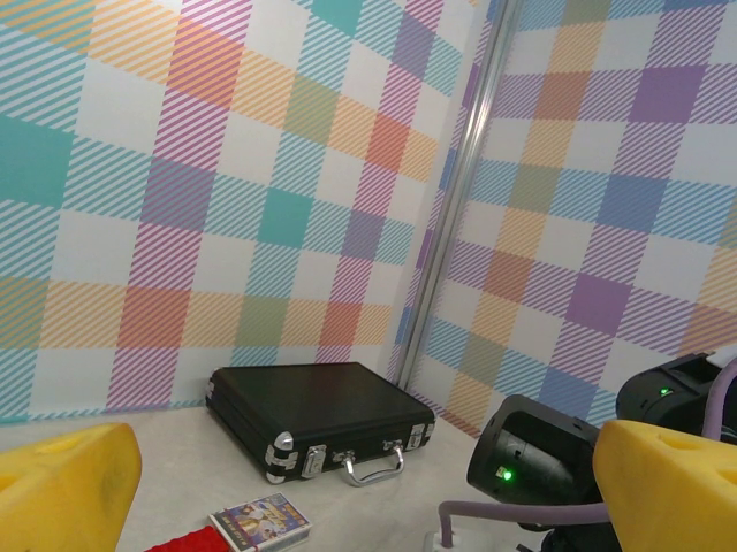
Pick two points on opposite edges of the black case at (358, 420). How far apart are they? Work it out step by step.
Physical size ≈ 31.0 cm
Opposite edges: (226, 426), (434, 418)
Apparent size = √((434 − 226)² + (426 − 418)²) = 208 px
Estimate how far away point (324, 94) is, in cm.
72.1
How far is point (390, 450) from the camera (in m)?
0.654
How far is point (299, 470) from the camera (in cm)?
54.1
